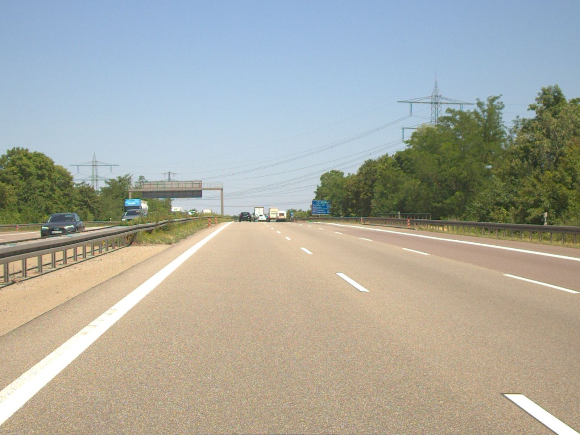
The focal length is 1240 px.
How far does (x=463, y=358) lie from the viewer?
12.5 metres

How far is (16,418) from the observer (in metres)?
8.80

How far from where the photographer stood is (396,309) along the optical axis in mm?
18300

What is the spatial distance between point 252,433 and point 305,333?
6.39 metres

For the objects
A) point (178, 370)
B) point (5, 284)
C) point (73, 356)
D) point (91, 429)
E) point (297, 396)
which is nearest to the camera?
point (91, 429)

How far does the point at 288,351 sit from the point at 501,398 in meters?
3.46

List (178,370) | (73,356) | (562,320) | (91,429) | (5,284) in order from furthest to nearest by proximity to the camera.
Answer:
(5,284), (562,320), (73,356), (178,370), (91,429)

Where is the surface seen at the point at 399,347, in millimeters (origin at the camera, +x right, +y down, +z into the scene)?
(1172, 1384, 13293)

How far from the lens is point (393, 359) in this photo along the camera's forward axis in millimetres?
12449

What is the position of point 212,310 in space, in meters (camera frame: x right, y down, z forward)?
(-1.12, 1.33, 17.89)

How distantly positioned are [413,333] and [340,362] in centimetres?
298

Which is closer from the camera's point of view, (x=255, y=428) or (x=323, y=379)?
(x=255, y=428)

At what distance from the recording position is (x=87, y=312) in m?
17.5

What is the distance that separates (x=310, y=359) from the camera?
1236 cm

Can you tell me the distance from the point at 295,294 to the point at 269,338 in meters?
7.06

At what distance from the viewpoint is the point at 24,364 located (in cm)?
1184

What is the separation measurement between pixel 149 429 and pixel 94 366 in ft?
11.2

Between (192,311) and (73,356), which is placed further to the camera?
(192,311)

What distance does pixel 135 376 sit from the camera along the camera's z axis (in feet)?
36.0

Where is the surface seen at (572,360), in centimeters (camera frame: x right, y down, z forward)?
(283, 143, 1253)

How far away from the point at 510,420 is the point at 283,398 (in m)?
1.90

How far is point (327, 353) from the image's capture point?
41.9 ft

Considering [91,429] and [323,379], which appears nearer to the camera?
[91,429]
